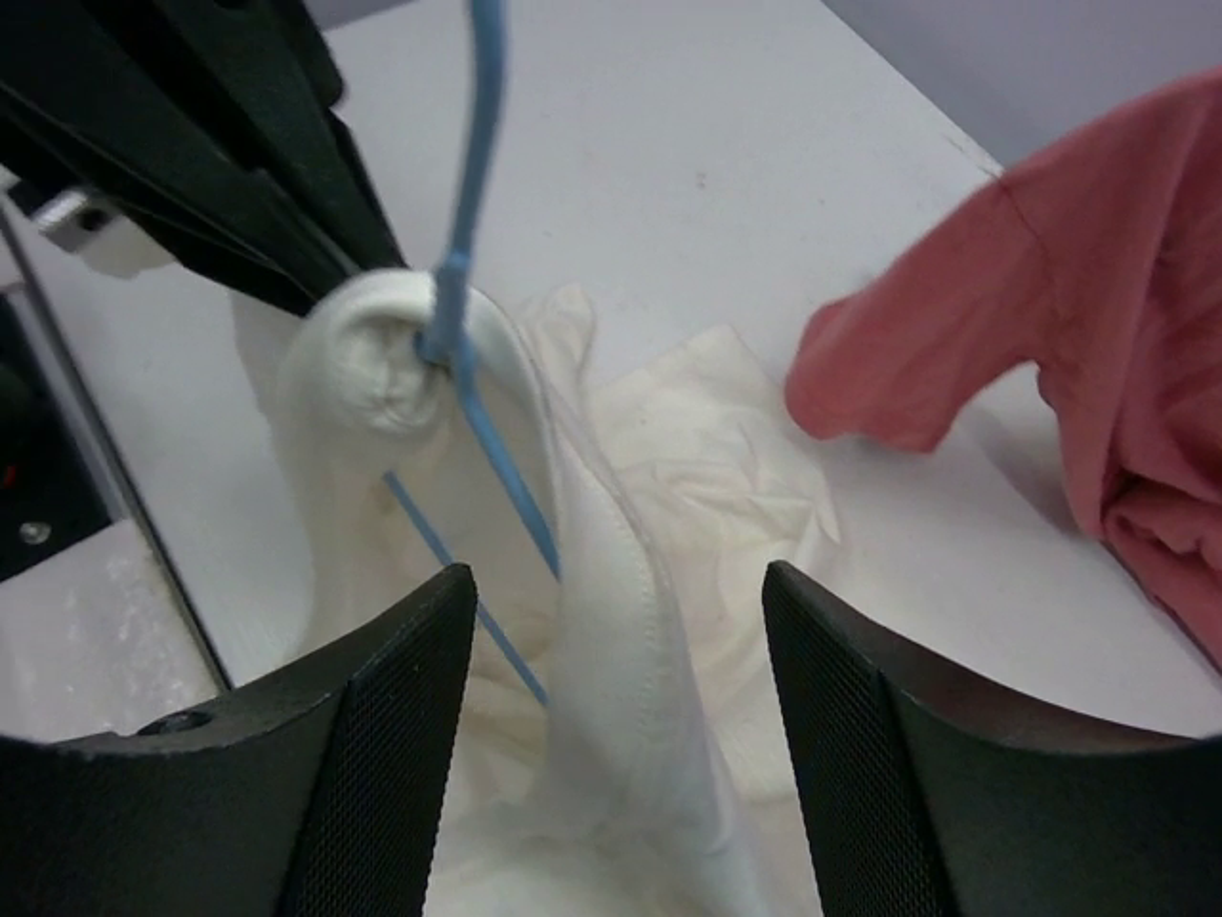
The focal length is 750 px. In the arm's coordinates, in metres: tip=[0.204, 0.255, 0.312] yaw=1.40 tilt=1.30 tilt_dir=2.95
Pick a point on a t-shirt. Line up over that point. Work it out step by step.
T-shirt: at (640, 631)
Spot straight below the gripper: (619, 560)
Gap right in the picture ≈ 0.005 m
Gap up in the picture ≈ -0.013 m
Picture right, in the arm's axes = (cos(yaw), sin(yaw)) = (cos(1.40), sin(1.40)) = (0.170, 0.985)
Picture up, in the arm's axes = (-sin(yaw), cos(yaw)) = (-0.985, 0.170)
Move = gap right * picture right + gap up * picture up = 0.005 * (0.170, 0.985) + (-0.013) * (-0.985, 0.170) = (0.014, 0.003) m
Target = tip + move = (0.204, 0.255) + (0.014, 0.003) = (0.218, 0.258) m
Distance to move = sqrt(0.014^2 + 0.003^2) = 0.014 m
Lined up before the move (within 0.02 m)? 0.014 < 0.02, so yes
